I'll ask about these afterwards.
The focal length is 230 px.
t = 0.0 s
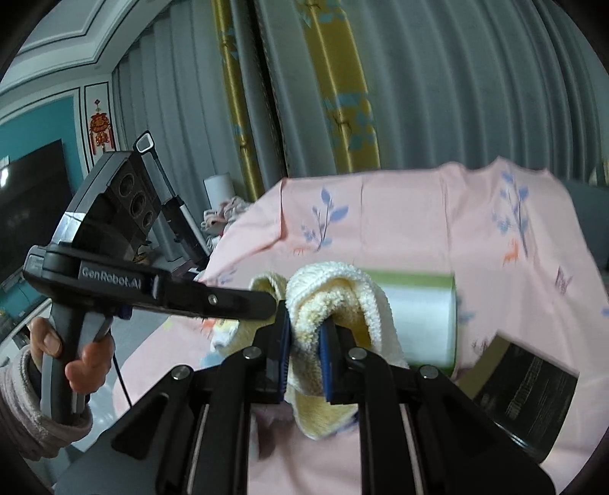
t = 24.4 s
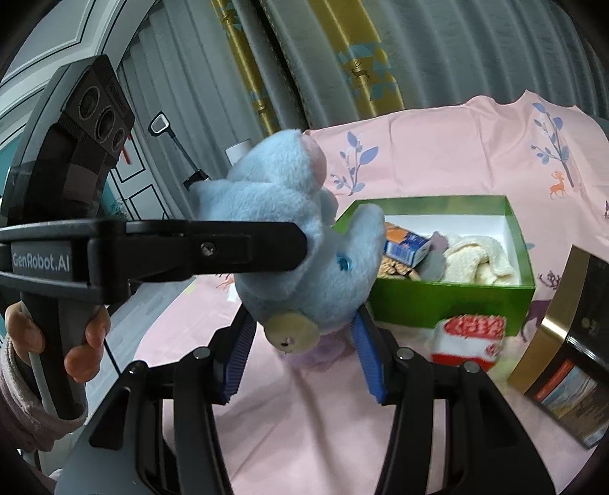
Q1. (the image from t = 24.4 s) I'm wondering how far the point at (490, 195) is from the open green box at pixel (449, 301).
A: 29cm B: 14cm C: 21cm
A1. C

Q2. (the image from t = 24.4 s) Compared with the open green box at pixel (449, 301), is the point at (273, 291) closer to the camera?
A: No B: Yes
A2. B

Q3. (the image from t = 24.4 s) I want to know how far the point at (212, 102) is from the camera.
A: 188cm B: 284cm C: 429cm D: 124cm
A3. D

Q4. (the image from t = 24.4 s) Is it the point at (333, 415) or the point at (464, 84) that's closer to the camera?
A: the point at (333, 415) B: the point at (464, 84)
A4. A

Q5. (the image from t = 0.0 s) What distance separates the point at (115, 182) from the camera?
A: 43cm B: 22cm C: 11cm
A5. C

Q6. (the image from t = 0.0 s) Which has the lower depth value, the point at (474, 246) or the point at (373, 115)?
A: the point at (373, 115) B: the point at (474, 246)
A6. B

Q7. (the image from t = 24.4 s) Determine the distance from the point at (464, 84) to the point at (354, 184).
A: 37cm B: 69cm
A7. B

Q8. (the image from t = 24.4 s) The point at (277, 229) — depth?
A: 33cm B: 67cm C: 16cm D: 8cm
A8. D

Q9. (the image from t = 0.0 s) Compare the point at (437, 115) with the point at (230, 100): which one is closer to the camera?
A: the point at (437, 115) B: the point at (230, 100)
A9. A

